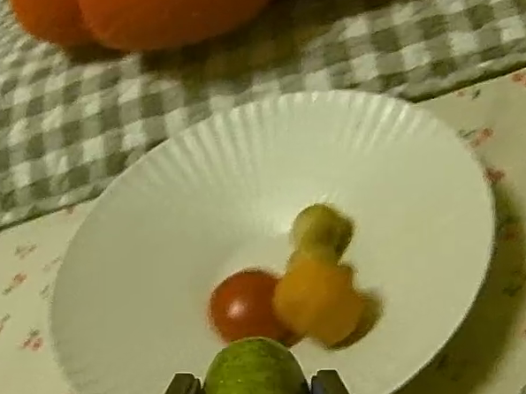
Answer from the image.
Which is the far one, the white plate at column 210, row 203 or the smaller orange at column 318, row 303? The white plate is deeper.
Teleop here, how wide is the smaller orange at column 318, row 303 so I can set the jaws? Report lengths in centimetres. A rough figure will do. Just about 4 centimetres.
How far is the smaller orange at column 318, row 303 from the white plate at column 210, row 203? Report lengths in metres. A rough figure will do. I'd say 0.12 metres.
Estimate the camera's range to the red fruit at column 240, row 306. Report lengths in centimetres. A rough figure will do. The camera is 28 centimetres from the red fruit at column 240, row 306.
